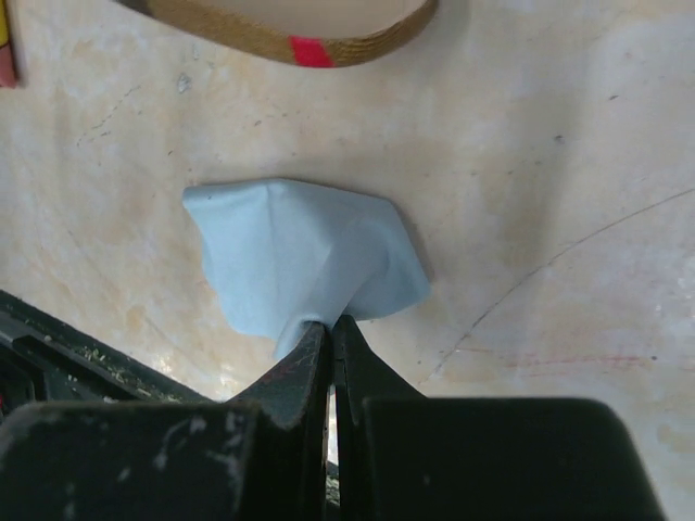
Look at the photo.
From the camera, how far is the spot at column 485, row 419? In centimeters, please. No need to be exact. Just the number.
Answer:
3
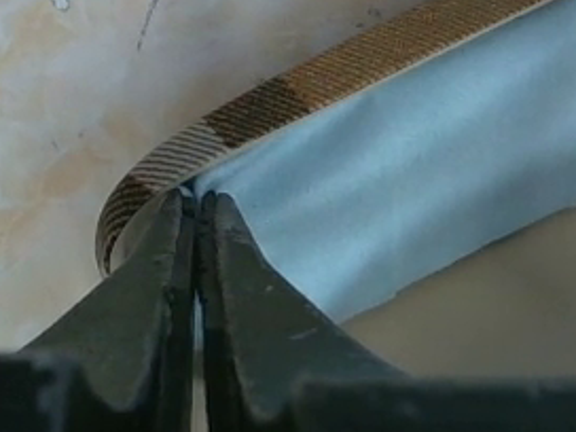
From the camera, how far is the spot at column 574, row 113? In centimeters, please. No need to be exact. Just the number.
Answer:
18
